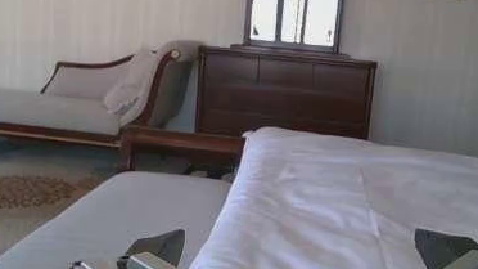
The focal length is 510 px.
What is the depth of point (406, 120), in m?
3.782
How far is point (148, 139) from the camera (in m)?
1.910
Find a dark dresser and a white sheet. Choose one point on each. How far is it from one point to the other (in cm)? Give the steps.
Dark dresser: at (252, 88), depth ≈ 334.5 cm
White sheet: at (320, 207), depth ≈ 108.6 cm
Gap across the image ≈ 47.4 cm
Depth gap = 334.5 − 108.6 = 225.9 cm
Straight-line distance = √(gap across the image² + depth gap²) = √(47.4² + 225.9²) = 230.8 cm
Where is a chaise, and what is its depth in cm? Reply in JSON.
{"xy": [70, 111], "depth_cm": 325.3}
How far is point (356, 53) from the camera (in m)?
3.737
